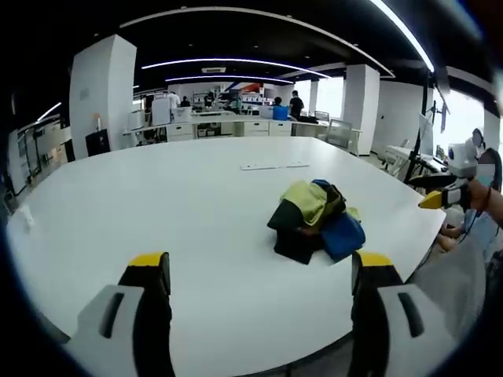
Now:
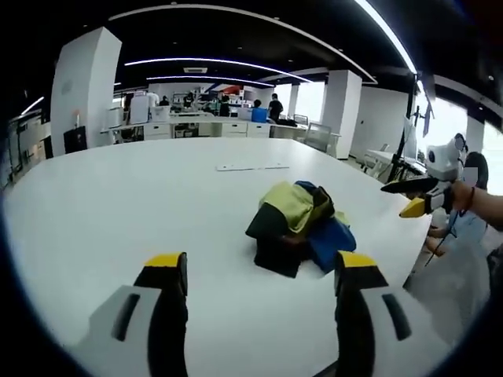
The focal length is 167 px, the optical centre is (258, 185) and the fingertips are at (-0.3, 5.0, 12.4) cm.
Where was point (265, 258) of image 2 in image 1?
[283, 246]
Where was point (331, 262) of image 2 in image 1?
[341, 254]
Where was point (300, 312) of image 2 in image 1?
[311, 295]
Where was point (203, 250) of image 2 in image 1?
[223, 244]
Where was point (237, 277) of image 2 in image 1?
[258, 263]
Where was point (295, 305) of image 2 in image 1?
[306, 288]
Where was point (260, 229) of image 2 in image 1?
[280, 222]
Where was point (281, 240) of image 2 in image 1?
[298, 232]
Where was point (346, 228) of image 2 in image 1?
[357, 223]
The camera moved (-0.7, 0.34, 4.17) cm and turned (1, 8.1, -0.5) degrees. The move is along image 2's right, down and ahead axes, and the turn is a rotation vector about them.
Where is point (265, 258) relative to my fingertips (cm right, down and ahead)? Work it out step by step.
Same point in image 1: (283, 246)
Lens distortion: small
Without the rotation = (283, 246) rotated by (-1, -8.1, 0.5) degrees = (259, 249)
Disparity in y = 249 − 258 = -9 px, too small to triangulate
Depth ≈ 24.1 cm
Right of the camera ≈ 1.0 cm
Down from the camera ≈ 11.3 cm
From the fingertips = (right, down, depth) − fingertips = (1.0, 11.3, 24.1) − (-0.3, 5.0, 12.4) = (1.3, 6.3, 11.7) cm
Between the fingers? no
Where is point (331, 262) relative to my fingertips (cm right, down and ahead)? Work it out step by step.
Same point in image 1: (341, 254)
Lens distortion: too large to triangulate
Depth ≈ 22.4 cm
Right of the camera ≈ 11.4 cm
Down from the camera ≈ 12.2 cm
From the fingertips = (right, down, depth) − fingertips = (11.4, 12.2, 22.4) − (-0.3, 5.0, 12.4) = (11.7, 7.2, 10.0) cm
Between the fingers? no
